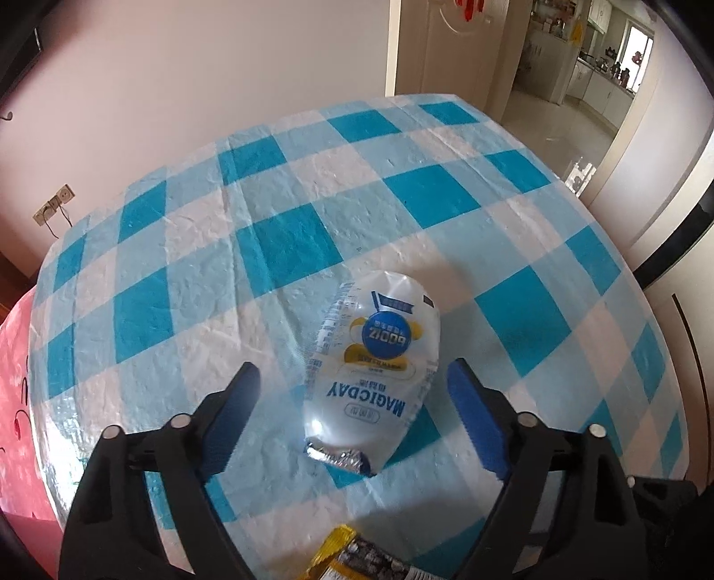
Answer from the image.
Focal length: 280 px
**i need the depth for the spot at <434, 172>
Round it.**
The camera is 20 cm from the spot at <434, 172>.

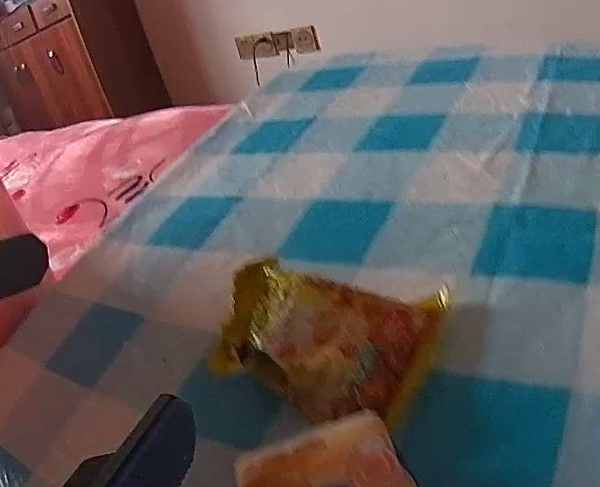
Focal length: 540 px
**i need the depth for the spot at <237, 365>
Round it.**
The camera is 21 cm from the spot at <237, 365>.

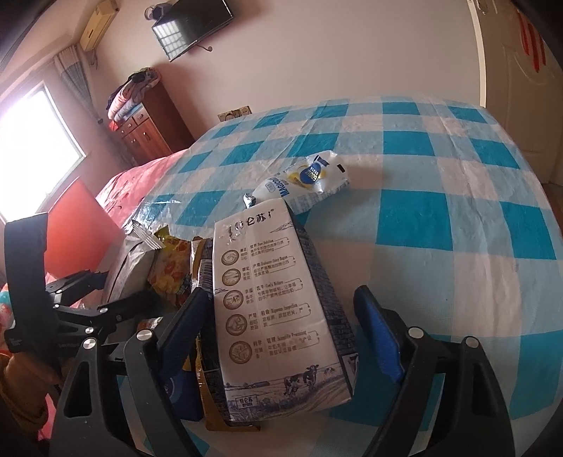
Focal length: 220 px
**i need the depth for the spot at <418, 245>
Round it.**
The camera is 13 cm from the spot at <418, 245>.

